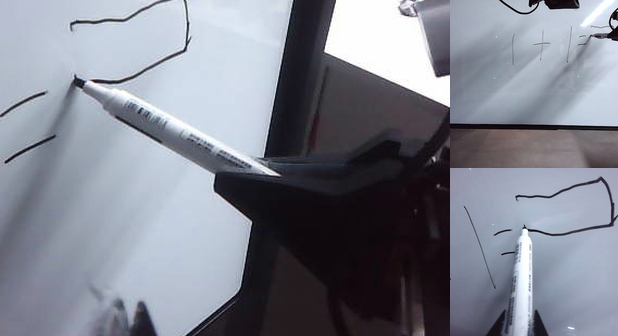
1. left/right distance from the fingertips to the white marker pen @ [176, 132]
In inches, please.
right: 0.4
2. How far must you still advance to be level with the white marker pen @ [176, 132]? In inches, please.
5.7
